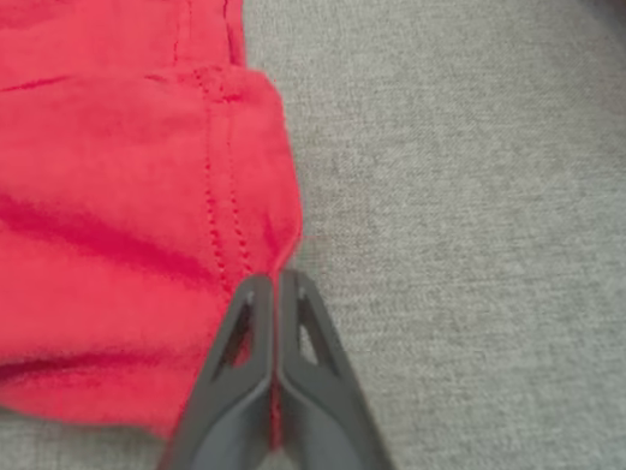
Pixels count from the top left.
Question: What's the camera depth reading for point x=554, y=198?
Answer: Approx. 152 millimeters.

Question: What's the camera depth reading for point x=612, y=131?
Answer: Approx. 166 millimeters.

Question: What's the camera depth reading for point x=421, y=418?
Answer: Approx. 120 millimeters.

